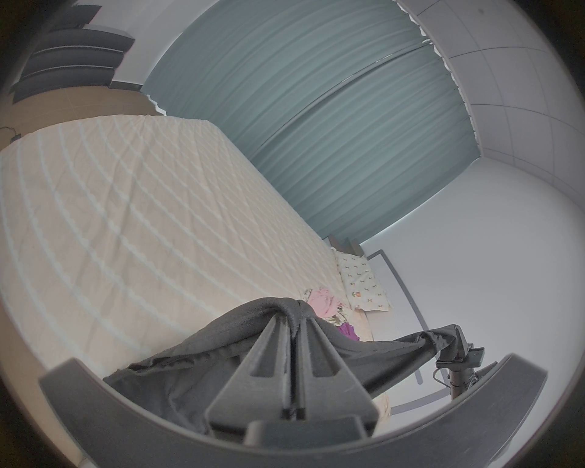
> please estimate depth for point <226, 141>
1037 millimetres
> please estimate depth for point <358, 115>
1223 millimetres
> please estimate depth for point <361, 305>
1106 millimetres
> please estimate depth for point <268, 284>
570 millimetres
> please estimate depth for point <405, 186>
1557 millimetres
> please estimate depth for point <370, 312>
1237 millimetres
